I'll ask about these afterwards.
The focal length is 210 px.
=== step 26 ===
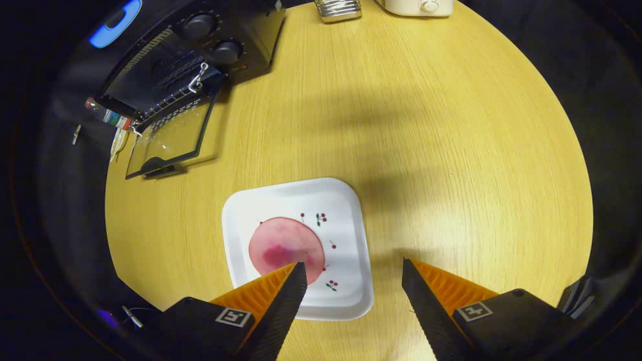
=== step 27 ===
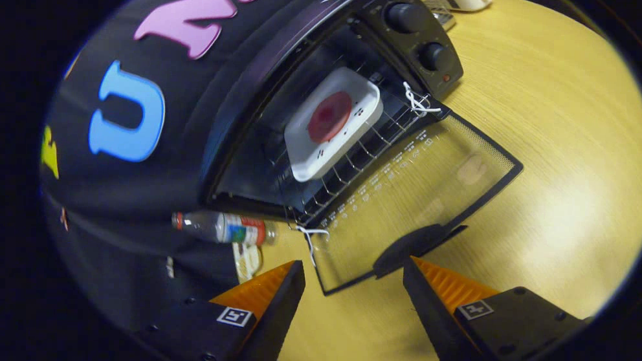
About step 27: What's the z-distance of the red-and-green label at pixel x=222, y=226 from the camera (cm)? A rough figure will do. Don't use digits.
Thirty-eight centimetres
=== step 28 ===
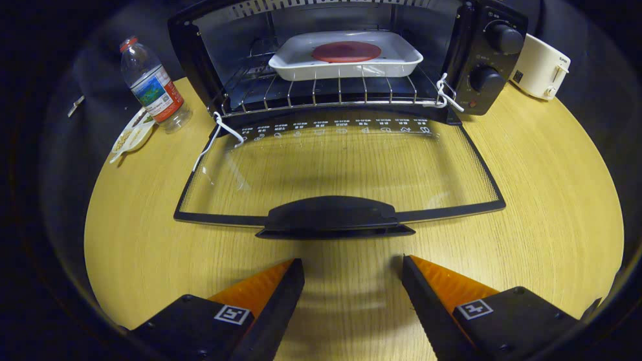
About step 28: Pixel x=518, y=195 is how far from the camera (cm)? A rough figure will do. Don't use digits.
Fourteen centimetres
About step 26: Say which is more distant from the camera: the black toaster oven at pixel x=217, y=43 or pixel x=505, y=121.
The black toaster oven at pixel x=217, y=43
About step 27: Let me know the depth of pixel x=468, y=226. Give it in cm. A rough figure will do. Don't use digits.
Seventeen centimetres
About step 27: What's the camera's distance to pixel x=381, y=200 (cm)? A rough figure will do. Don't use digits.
Twenty-five centimetres
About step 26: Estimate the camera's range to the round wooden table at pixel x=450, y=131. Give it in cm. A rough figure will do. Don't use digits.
Seventeen centimetres
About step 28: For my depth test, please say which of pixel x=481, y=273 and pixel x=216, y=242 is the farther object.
Pixel x=216, y=242
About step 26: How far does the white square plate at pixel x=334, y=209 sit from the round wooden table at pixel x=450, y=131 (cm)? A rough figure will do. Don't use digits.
Fourteen centimetres
